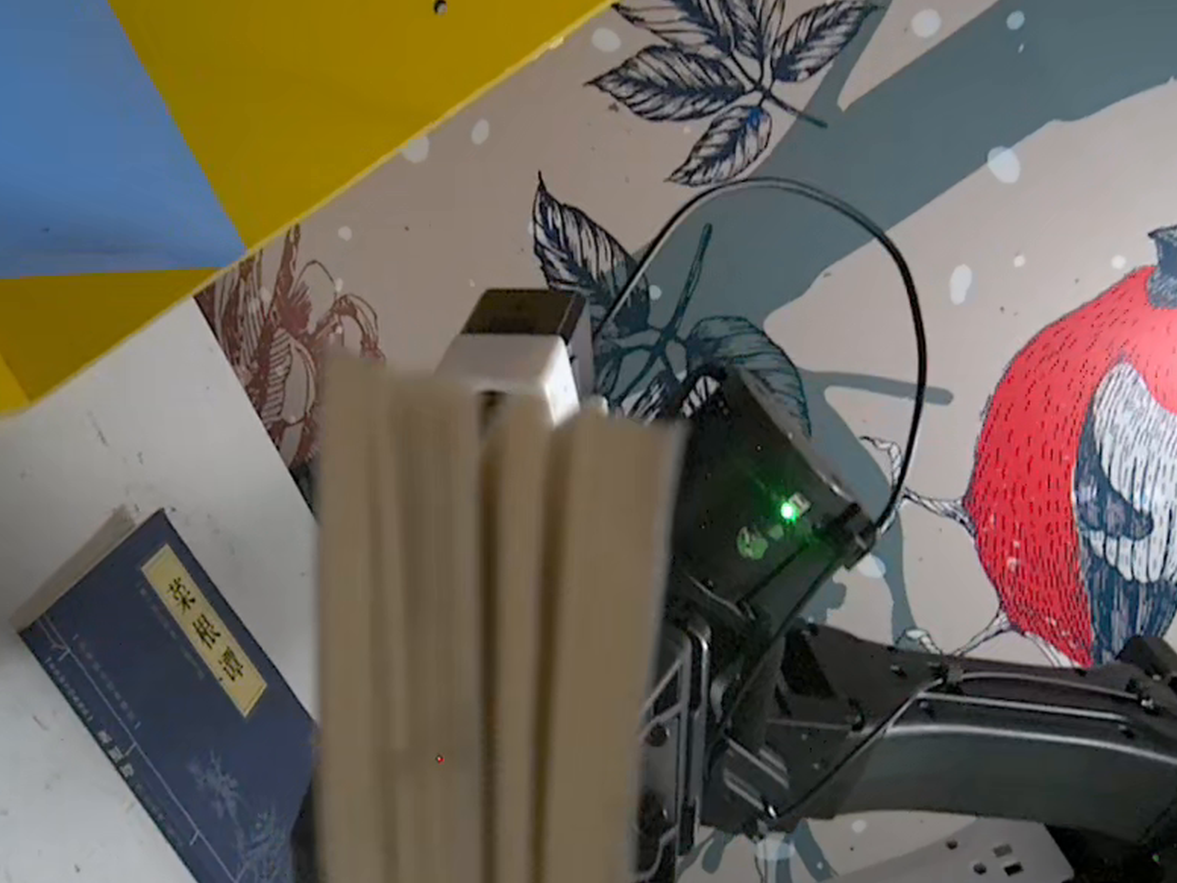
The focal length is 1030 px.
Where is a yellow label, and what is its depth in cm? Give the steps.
Location: (169, 574)
Edge pixels: (152, 555), (256, 701)
Apparent size = √((256 − 152)² + (701 − 555)²) = 179 px
Real size ≈ 9.2 cm
Depth = focal length × real size ÷ apparent size = 1030 × 9.2 ÷ 179 = 52.9 cm
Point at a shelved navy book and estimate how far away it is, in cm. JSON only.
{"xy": [178, 695], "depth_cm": 50.1}
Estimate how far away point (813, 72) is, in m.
0.71
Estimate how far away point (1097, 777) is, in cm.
41.9
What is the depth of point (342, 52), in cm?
44.3
